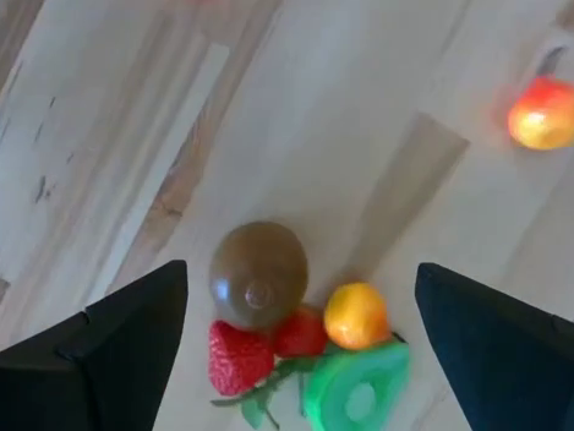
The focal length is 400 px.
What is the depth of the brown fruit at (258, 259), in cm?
19.2
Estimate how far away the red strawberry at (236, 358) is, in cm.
18.8
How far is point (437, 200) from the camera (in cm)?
20.5
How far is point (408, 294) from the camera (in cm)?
20.9
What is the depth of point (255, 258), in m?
0.176
